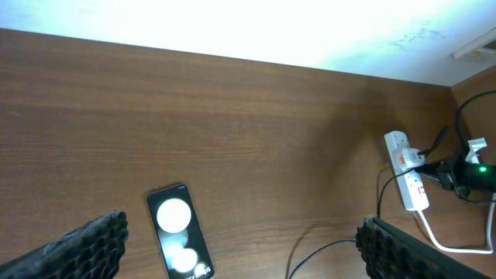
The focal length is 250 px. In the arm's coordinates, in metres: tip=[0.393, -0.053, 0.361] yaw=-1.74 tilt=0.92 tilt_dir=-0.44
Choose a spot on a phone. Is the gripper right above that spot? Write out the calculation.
Phone: at (176, 225)
Going straight down, the gripper lands at: (171, 243)
Gap right in the picture ≈ 0.003 m
Gap up in the picture ≈ 0.029 m
Picture right, in the arm's axes = (cos(yaw), sin(yaw)) = (cos(-1.74), sin(-1.74)) = (-0.168, -0.986)
Picture up, in the arm's axes = (-sin(yaw), cos(yaw)) = (0.986, -0.168)
Move = gap right × picture right + gap up × picture up = 0.003 × (-0.168, -0.986) + 0.029 × (0.986, -0.168) = (0.028, -0.008) m
Target = tip + move = (0.393, -0.053) + (0.028, -0.008) = (0.421, -0.061) m
Length of the move = √(0.028² + (-0.008)²) = 0.029 m
Lined up (within 0.02 m)? 0.029 ≥ 0.02, so no
